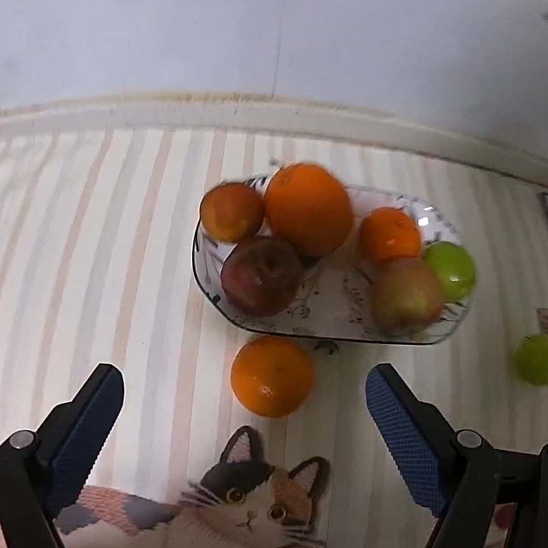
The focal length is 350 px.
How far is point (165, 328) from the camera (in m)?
0.303
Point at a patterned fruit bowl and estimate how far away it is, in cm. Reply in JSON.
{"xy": [431, 220], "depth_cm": 32.9}
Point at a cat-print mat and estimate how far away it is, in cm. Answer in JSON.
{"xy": [228, 516], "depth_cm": 23.9}
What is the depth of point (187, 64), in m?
0.321
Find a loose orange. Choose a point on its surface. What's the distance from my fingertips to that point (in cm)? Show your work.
Where the fingertips would meet: pixel (242, 361), depth: about 13.1 cm
Loose orange: pixel (272, 377), depth: about 24.1 cm
Forward = object depth - fingertip depth = 24.1 - 13.1 = 11.0 cm
Right of the fingertips: about 2.1 cm
Down from the fingertips: about 4.1 cm
Distance = sqrt(forward^2 + right^2 + down^2) = sqrt(11.0^2 + 2.1^2 + 4.1^2) = 11.9 cm
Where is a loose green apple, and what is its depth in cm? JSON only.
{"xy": [537, 360], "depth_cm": 25.6}
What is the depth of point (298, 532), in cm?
23.3
